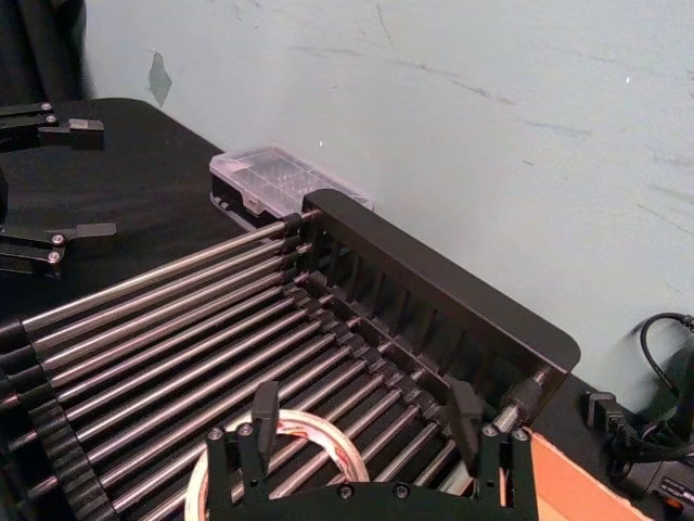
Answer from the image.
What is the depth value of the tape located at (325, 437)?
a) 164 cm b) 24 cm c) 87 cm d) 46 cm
b) 24 cm
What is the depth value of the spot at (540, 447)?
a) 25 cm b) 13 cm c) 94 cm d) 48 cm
a) 25 cm
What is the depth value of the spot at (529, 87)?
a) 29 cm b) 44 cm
a) 29 cm
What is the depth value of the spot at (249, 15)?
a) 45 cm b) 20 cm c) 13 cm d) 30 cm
a) 45 cm
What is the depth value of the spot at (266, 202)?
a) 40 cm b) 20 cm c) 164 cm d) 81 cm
a) 40 cm
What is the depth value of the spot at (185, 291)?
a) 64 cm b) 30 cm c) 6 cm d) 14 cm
b) 30 cm
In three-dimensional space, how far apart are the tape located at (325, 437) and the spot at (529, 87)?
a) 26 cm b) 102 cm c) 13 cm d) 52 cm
a) 26 cm
